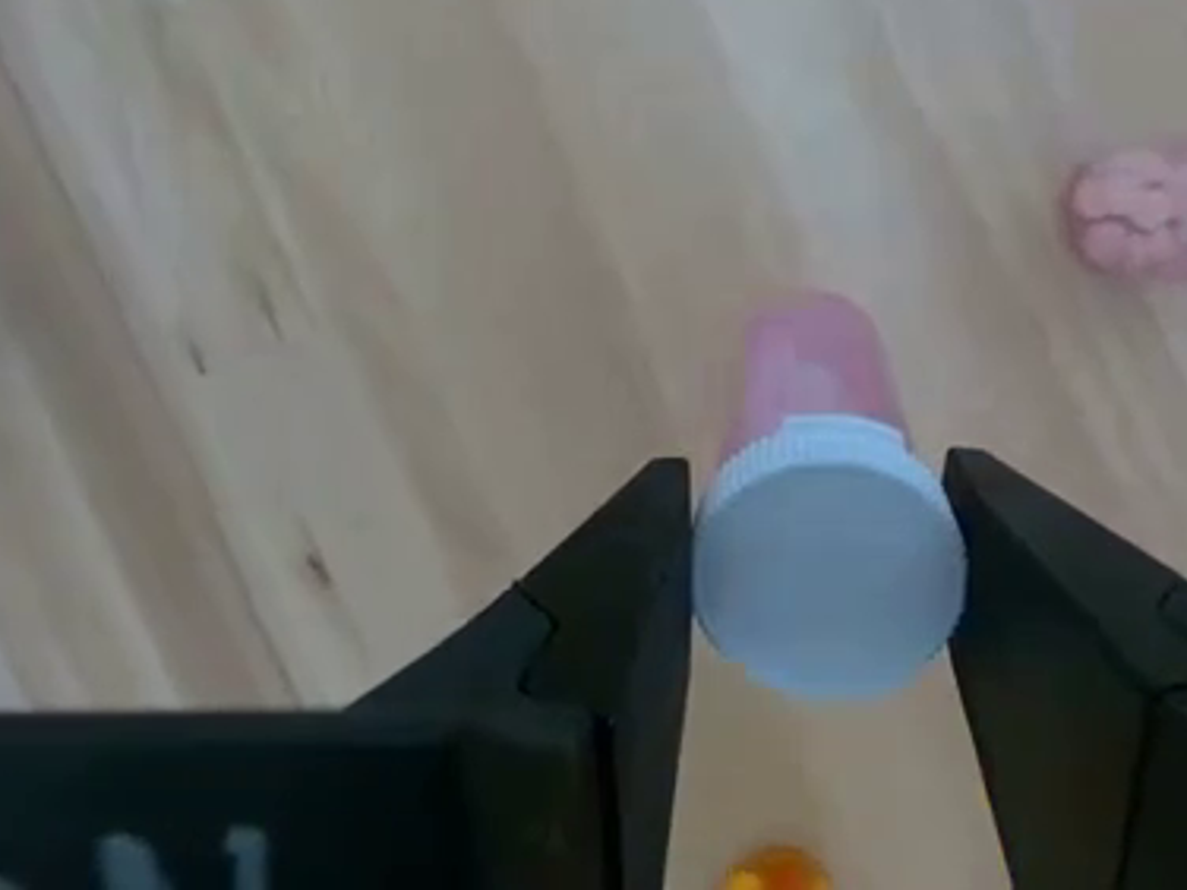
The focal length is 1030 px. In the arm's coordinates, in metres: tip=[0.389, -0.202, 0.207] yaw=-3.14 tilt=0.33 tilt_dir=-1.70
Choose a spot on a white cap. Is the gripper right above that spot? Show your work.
White cap: at (831, 557)
Spot straight below the gripper: (806, 502)
Error right in the image: about -0.001 m
Error up in the image: about -0.001 m
Image right, in the arm's axes = (cos(yaw), sin(yaw)) = (cos(-3.14), sin(-3.14)) = (-1.000, -0.002)
Image up, in the arm's axes = (-sin(yaw), cos(yaw)) = (0.002, -1.000)
Move = error right * image right + error up * image up = -0.001 * (-1.000, -0.002) + (-0.001) * (0.002, -1.000) = (0.001, 0.001) m
New position = tip + move = (0.389, -0.202) + (0.001, 0.001) = (0.390, -0.201) m
Length of the move = sqrt(0.001^2 + 0.001^2) = 0.001 m
Lined up (within 0.02 m)? 0.001 < 0.02, so yes
